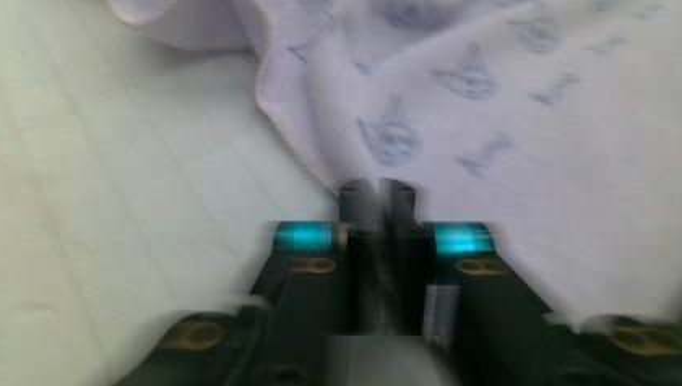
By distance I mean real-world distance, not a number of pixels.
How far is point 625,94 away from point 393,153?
0.134 metres

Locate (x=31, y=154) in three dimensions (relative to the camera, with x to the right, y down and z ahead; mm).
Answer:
(-107, -13, 120)

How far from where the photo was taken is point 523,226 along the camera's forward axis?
0.114 meters

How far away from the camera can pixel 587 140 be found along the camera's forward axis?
0.149 metres

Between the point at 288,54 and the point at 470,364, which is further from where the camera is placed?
the point at 288,54

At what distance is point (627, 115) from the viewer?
16.3 cm

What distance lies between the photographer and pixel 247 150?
0.130 meters

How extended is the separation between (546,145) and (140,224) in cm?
15.3

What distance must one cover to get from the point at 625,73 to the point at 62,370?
0.257 metres

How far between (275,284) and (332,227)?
2.0cm

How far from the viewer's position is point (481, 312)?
0.060m

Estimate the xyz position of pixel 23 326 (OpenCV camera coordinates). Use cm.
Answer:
(-8.3, 3.5, 9.1)

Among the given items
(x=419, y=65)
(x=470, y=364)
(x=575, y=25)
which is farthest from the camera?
(x=575, y=25)

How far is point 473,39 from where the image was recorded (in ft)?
0.562

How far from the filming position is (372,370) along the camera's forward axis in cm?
8.0

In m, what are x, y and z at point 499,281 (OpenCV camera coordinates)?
(0.030, 0.017, 0.067)

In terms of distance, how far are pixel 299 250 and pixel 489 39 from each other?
15.5 cm

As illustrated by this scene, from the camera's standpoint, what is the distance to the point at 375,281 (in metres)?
0.085

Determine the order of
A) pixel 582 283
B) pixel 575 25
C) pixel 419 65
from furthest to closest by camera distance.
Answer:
pixel 575 25 > pixel 419 65 > pixel 582 283

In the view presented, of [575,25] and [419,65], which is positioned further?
[575,25]

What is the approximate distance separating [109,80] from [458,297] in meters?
0.155

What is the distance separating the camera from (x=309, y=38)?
145 mm
